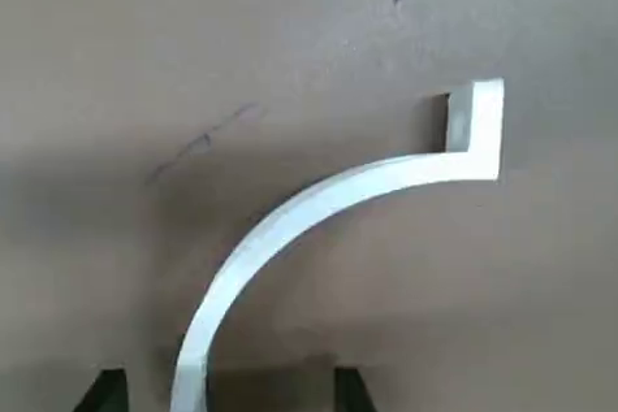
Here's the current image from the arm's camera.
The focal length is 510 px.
the large clamp @ [299, 212] L-R distance from jaws	0.7 in to the right.
the large clamp @ [299, 212] height off gripper centerline, wrist view	2.2 in up.
sensor-to-large clamp @ [299, 212] distance	4.8 in.
